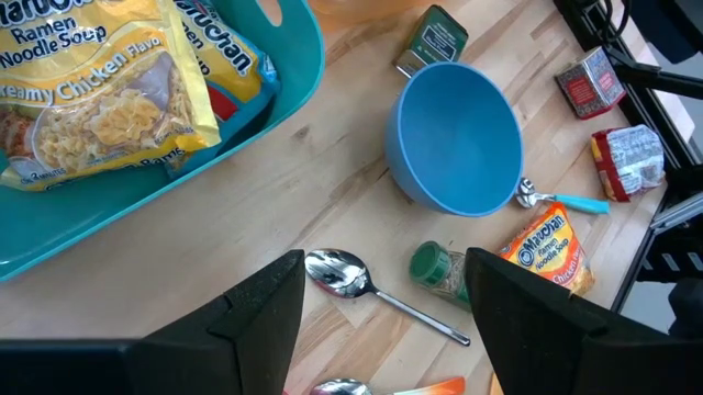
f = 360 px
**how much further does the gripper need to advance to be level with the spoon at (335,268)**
Looks like 18.9cm.

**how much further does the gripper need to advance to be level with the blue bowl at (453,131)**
Looks like 30.7cm.

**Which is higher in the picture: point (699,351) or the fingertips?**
In the picture, the fingertips appear higher than point (699,351).

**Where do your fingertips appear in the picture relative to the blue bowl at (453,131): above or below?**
The fingertips appear below the blue bowl at (453,131) in the picture.

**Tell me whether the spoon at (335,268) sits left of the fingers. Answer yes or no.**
Yes.

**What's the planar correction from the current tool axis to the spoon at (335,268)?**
Move 2.8cm to the left and 11.4cm down.

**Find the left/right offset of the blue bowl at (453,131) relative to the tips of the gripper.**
Should be 10.0cm to the right.

